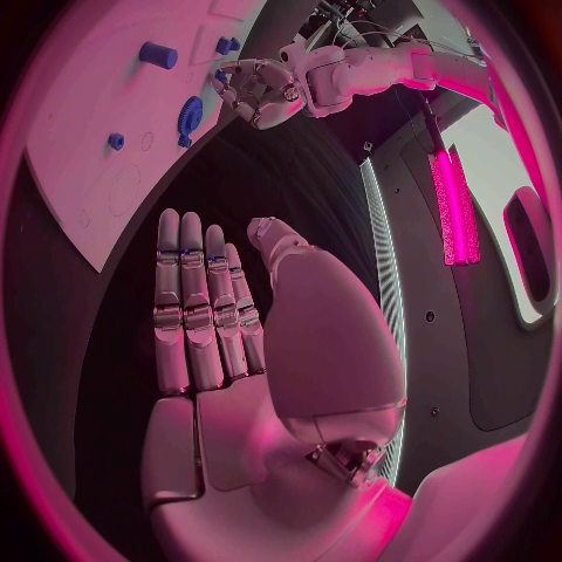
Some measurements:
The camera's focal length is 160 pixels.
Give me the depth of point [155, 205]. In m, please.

0.273 meters

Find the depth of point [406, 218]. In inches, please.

63.0 inches

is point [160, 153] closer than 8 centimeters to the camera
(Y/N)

N

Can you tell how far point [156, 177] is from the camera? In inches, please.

8.3 inches

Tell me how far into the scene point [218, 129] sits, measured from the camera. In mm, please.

387 millimeters

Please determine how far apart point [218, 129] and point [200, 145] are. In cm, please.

9.3 centimeters

